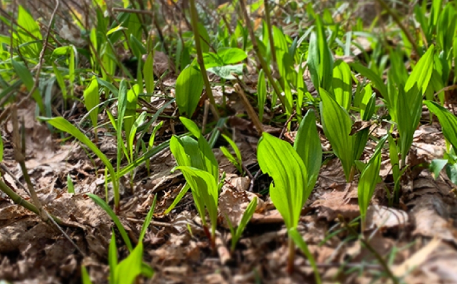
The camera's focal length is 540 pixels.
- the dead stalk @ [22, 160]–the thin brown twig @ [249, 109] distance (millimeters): 312
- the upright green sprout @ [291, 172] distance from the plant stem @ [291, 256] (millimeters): 85
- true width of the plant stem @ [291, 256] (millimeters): 5
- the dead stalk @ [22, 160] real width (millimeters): 8
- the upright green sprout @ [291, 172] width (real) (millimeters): 53
